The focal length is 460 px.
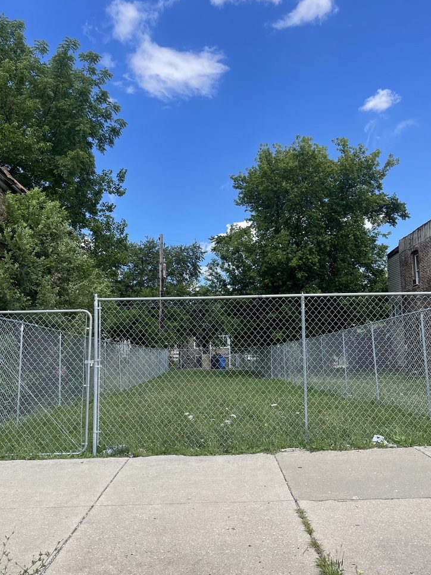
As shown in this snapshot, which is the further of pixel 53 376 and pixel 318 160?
pixel 318 160

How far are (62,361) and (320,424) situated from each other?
6.06 metres

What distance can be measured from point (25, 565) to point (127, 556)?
2.10 feet

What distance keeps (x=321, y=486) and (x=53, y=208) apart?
30.8ft

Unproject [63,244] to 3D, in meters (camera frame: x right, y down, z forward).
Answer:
(-3.63, -1.03, 10.95)

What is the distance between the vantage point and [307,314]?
794 inches

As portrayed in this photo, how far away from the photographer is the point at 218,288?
2848cm

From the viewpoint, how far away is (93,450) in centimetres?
576

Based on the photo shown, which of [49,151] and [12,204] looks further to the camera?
[49,151]

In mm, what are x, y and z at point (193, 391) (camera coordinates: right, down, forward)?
(-516, 2394, 10534)

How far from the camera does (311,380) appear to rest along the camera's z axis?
15536 millimetres

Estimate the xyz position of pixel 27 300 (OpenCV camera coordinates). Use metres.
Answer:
(-4.13, 0.27, 9.98)

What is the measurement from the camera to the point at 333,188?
2613cm

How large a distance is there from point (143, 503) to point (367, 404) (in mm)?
7371

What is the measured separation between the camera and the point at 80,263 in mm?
11290

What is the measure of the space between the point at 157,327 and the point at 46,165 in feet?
26.0

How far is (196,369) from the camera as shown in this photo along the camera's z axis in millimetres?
8906

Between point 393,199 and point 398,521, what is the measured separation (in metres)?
30.9

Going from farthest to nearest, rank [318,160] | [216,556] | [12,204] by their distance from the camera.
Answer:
[318,160], [12,204], [216,556]

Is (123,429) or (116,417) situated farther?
(116,417)

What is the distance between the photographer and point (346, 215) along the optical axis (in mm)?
26576

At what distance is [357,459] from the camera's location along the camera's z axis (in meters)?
5.27

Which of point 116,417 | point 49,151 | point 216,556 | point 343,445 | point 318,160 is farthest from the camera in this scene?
point 318,160
